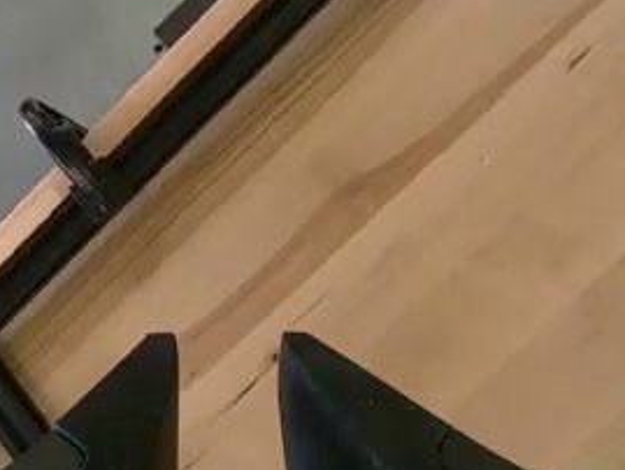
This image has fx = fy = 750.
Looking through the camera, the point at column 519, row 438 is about 14 inches away.
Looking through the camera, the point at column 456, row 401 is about 14 inches away.
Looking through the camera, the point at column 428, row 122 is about 15 inches away.
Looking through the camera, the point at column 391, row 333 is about 15 inches away.
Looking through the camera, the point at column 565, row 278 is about 14 inches away.
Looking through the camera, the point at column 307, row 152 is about 15 inches away.
